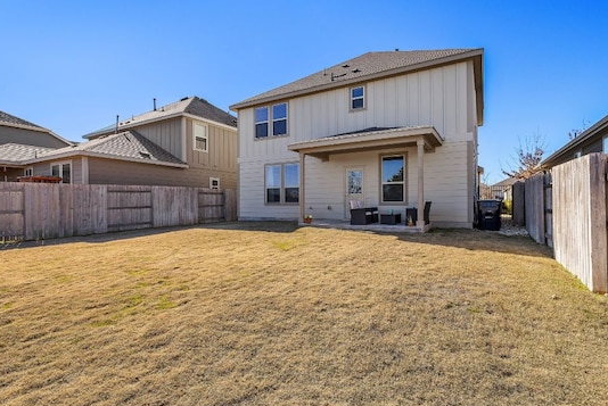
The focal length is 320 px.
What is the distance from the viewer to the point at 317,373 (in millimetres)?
2328

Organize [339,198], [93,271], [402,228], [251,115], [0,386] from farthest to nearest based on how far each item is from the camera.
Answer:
[251,115], [339,198], [402,228], [93,271], [0,386]

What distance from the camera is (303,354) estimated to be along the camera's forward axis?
2.60m

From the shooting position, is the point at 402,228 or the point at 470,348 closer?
the point at 470,348

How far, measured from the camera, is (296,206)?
13590mm

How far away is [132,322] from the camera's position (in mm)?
3225

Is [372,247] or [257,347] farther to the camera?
[372,247]

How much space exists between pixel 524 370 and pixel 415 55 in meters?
12.6

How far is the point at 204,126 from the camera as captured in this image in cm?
1840

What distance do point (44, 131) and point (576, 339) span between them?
27.8 meters

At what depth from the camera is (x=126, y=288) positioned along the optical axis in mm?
4331

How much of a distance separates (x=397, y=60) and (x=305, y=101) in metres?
3.87

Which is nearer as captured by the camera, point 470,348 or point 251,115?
point 470,348

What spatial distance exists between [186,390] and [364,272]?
3385 mm

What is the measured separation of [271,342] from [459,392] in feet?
4.87

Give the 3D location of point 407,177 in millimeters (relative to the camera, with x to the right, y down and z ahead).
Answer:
(3605, -879, 11237)

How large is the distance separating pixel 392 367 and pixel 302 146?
363 inches

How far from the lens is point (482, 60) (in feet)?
35.6

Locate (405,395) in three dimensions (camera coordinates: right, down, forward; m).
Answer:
(0.66, 1.25, 2.07)

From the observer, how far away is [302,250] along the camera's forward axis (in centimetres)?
689

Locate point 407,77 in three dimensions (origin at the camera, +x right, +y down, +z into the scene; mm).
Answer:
(3620, -4411, 11322)

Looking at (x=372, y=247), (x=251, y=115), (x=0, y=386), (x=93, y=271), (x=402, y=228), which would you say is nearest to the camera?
(x=0, y=386)

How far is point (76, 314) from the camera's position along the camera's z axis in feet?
11.2
